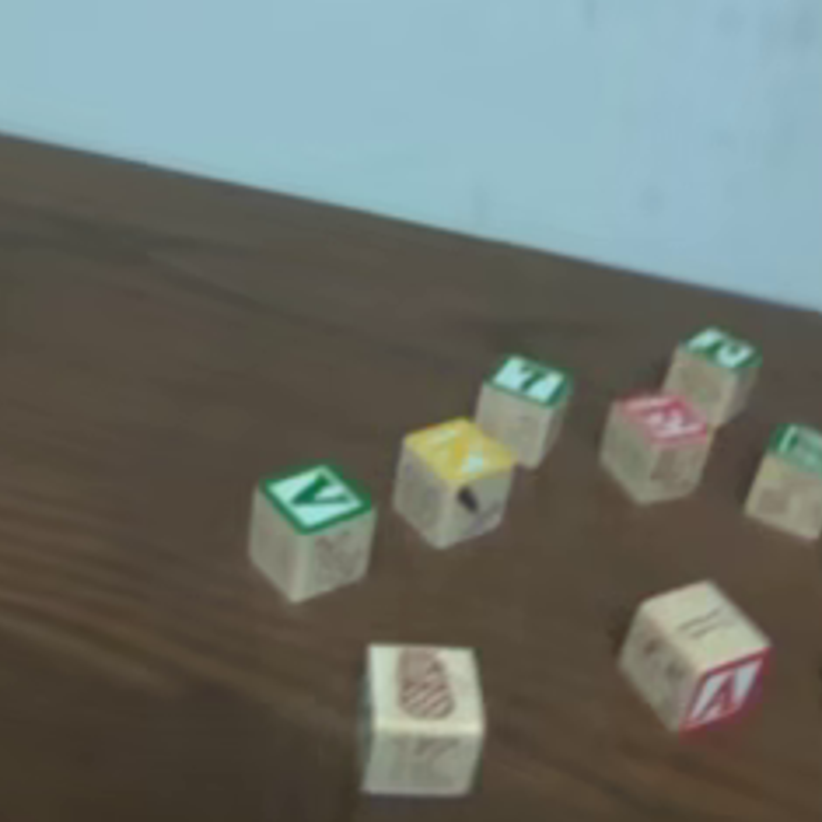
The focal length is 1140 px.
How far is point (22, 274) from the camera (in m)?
0.539
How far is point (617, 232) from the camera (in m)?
0.628
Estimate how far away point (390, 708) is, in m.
0.309
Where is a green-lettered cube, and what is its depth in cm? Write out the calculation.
Location: (313, 519)
Opposite edges: (251, 550), (374, 509)
Apparent size = sqrt((374 - 251)**2 + (550 - 509)**2) = 130 px
True size ~ 4.5 cm
Distance = focal length * true size / apparent size = 1140 * 4.5 / 130 = 39.5 cm
